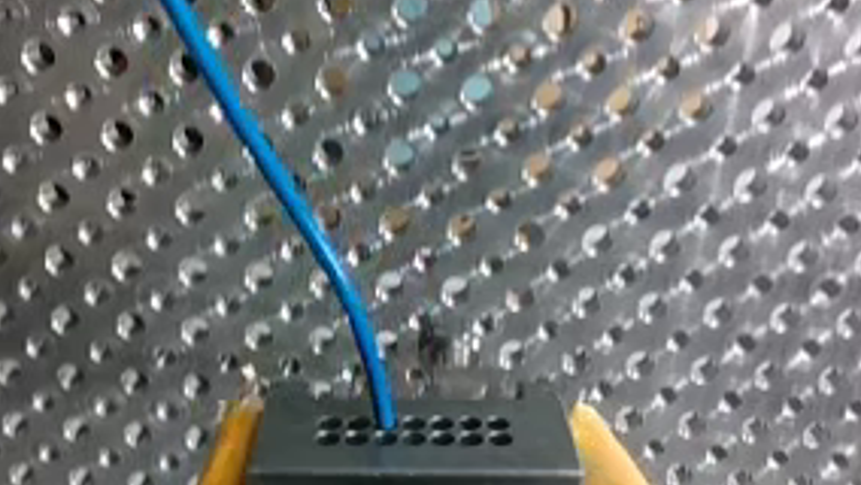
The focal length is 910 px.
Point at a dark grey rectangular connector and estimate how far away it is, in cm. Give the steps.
Location: (474, 465)
Edge pixels: (253, 456), (577, 456)
Size in pixels = 577 − 253 = 324 px
Real size ≈ 4.0 cm
Depth = focal length × real size ÷ size in pixels = 910 × 4.0 ÷ 324 = 11.2 cm
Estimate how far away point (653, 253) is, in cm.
27.2
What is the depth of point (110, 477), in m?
0.314
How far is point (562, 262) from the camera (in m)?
0.274
